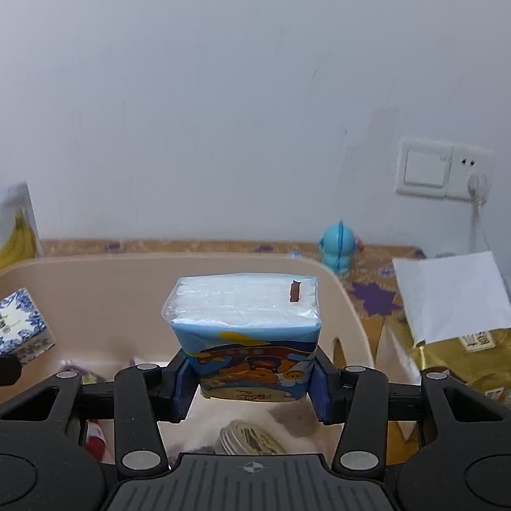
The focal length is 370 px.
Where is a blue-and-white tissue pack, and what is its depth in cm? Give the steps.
Pixel: (246, 331)
Endpoints: (177, 337), (318, 337)
Apparent size = 318 - 177 = 141 px
Physical size ≈ 4.0 cm
Depth = focal length * physical size / apparent size = 370 * 4.0 / 141 = 10.5 cm
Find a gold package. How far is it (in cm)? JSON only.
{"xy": [496, 362], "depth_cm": 25.0}
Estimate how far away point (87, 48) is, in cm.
45.0
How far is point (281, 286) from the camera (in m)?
0.108
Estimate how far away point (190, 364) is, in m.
0.114
